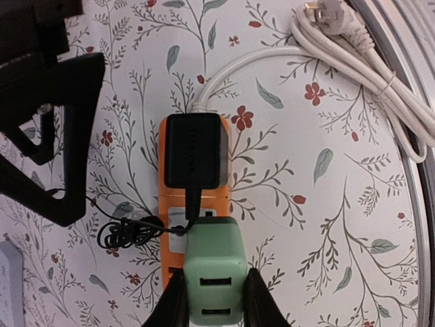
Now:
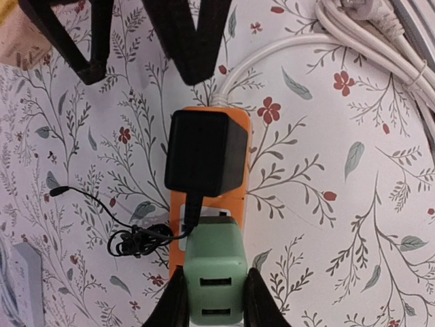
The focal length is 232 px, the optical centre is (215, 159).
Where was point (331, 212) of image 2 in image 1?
[300, 215]
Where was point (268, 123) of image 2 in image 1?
[241, 130]
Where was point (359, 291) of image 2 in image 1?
[331, 292]
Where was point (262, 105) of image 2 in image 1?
[236, 113]
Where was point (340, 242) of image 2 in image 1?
[310, 243]
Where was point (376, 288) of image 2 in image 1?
[348, 289]
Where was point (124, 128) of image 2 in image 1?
[107, 131]
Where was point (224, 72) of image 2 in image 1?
[202, 82]
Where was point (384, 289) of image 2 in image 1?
[356, 291]
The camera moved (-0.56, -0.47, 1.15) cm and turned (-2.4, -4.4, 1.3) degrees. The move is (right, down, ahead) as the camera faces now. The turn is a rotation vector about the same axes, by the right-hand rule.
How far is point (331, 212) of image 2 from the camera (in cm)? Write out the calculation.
Same point in image 1: (300, 215)
Lens distortion: too large to triangulate
Depth ≈ 15.8 cm
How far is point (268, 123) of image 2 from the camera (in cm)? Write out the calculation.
Same point in image 1: (241, 130)
Lens distortion: small
Corrected for the turn = (241, 130) rotated by (2.4, 4.4, -1.3) degrees = (259, 119)
Disparity in x = 259 - 268 = -9 px, too small to triangulate
Depth ≈ 16.6 cm
